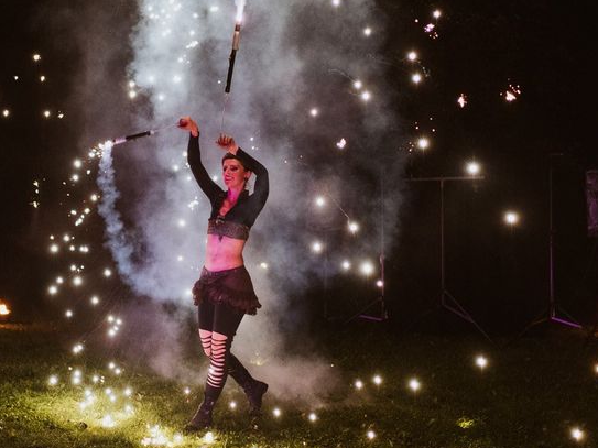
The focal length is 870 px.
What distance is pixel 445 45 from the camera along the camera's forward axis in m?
12.1

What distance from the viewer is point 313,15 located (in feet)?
38.7

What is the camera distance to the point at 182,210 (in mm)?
10807

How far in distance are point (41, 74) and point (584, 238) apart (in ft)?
33.5

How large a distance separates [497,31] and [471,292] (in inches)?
162

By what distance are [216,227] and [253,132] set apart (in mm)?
4216

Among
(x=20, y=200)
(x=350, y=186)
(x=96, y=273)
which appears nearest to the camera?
(x=96, y=273)

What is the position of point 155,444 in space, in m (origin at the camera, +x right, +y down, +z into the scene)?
(-1.10, 1.70, 6.71)

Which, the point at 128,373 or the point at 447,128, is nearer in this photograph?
the point at 128,373

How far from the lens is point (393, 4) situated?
39.3 ft

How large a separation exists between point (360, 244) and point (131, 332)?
4.49 m

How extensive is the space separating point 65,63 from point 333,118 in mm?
4085

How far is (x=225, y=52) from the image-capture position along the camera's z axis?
10.7 metres

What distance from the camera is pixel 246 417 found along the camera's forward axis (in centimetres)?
767

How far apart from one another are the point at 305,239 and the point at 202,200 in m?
3.16

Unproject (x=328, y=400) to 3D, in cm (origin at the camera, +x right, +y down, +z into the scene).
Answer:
(28, 173, 873)

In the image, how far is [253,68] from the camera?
11.3 m

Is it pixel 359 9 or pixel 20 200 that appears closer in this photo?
pixel 359 9

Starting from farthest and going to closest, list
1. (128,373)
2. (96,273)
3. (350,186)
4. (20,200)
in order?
(20,200) → (350,186) → (96,273) → (128,373)

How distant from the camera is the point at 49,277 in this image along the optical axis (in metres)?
16.8

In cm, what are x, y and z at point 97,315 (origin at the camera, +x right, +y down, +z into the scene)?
(-296, 135, 1266)

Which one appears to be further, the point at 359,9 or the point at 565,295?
the point at 565,295

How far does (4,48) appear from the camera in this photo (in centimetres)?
1888
